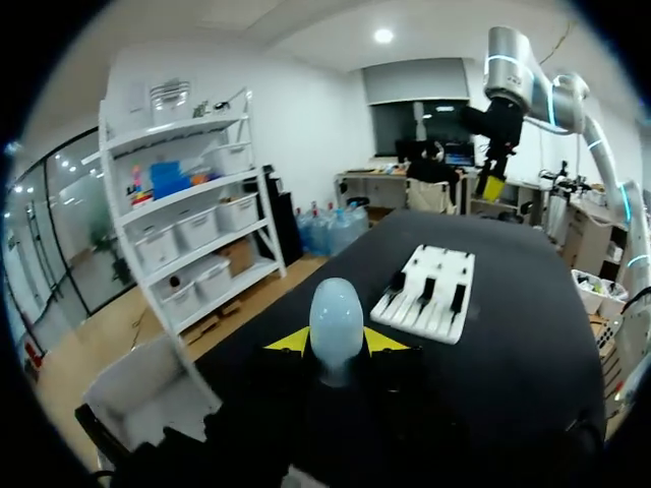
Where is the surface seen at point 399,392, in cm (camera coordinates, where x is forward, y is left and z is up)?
(6.2, -2.3, -5.2)

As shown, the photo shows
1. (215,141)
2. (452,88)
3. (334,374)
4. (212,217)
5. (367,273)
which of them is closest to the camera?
(334,374)

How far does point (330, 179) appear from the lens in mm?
2796

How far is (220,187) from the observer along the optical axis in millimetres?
1713

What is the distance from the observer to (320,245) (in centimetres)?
214.6

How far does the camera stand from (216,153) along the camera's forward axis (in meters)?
1.270

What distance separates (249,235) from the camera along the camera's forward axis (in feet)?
6.087

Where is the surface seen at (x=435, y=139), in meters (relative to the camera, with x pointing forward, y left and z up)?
(2.467, -1.391, 1.509)

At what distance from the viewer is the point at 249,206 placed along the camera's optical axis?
1492 mm

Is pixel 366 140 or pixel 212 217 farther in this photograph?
pixel 366 140

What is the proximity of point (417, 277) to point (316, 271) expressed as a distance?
0.234 meters

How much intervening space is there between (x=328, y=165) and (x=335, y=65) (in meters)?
1.623

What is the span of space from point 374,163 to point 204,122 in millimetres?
2629

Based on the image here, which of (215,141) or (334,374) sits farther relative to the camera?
(215,141)

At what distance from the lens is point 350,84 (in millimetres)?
2713

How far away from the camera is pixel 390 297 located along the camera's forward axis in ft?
1.236

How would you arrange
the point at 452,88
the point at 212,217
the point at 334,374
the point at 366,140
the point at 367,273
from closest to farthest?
the point at 334,374
the point at 367,273
the point at 212,217
the point at 452,88
the point at 366,140

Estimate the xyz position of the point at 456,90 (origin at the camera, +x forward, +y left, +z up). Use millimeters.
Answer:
(1903, -1581, 2067)

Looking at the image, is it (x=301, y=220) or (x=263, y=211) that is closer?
(x=263, y=211)

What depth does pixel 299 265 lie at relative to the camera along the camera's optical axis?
2089mm

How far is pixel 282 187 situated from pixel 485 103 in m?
2.709

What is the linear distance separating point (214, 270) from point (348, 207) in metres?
1.429

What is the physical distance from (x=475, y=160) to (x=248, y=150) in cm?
253.4
